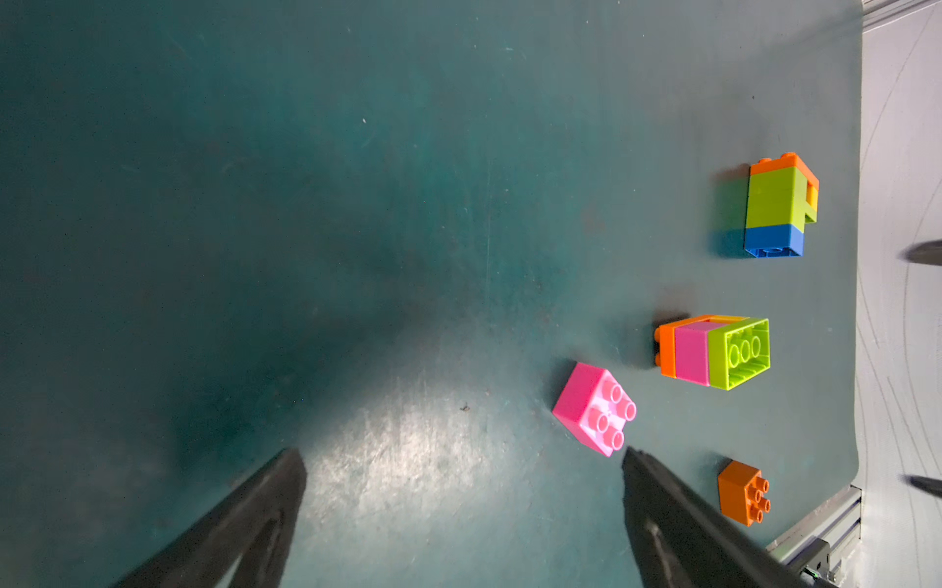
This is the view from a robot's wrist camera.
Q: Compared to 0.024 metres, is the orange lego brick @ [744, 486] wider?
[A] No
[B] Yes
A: [B]
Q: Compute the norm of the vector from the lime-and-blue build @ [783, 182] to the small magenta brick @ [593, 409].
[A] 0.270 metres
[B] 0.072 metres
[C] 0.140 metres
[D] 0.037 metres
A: [A]
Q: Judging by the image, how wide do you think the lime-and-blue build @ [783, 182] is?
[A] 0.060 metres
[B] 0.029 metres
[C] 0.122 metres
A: [A]
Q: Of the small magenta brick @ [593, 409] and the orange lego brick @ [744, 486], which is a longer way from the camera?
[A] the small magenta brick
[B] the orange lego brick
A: [B]
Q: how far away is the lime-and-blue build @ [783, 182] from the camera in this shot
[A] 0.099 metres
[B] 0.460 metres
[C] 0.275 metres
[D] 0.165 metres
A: [C]
